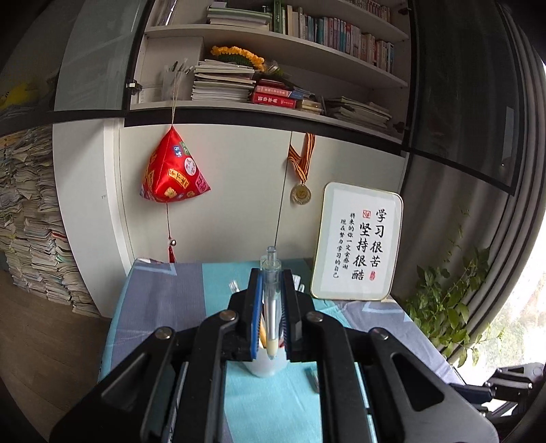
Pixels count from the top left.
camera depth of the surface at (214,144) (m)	0.540
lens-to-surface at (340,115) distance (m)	0.703
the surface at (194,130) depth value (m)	0.507
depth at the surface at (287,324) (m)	0.081
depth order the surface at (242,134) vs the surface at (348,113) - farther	surface at (348,113)
